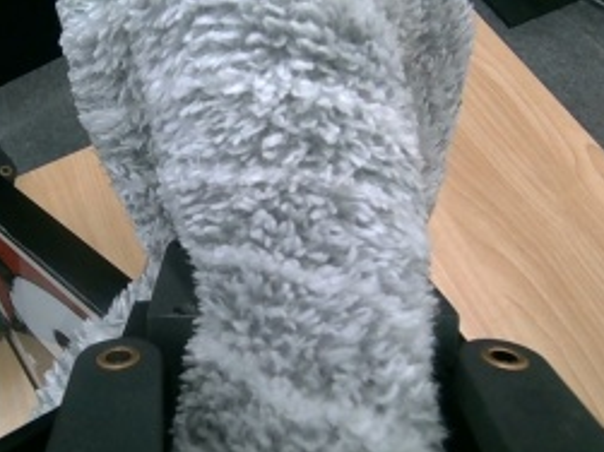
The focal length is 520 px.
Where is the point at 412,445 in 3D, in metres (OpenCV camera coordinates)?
(0.014, 0.028, 0.066)

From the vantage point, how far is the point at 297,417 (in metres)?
0.07

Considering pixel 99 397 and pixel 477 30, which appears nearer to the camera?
pixel 99 397

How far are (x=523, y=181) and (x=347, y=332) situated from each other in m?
0.44

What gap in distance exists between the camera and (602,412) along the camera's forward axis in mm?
377

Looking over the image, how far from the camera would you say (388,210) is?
0.07 m

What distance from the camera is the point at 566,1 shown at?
4.737 feet

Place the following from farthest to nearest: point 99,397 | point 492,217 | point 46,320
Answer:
point 492,217 → point 46,320 → point 99,397

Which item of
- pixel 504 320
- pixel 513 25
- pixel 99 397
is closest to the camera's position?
pixel 99 397

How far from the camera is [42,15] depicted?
44.00 inches

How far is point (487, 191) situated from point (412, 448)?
42.2cm

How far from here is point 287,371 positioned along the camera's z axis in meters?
0.07

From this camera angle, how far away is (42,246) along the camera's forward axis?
142 mm

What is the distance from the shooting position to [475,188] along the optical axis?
0.46 meters

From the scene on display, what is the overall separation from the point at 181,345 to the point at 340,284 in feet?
0.08

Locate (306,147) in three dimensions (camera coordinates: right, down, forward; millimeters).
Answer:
(0, -11, 73)

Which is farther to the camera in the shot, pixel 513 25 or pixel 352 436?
pixel 513 25

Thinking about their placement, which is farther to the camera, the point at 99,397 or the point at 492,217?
the point at 492,217

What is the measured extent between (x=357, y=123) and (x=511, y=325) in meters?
0.37

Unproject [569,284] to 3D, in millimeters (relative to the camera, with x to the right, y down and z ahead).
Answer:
(200, 45, 421)

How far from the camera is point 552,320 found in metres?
0.41

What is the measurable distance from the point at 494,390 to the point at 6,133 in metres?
1.36

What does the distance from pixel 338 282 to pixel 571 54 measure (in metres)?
1.51
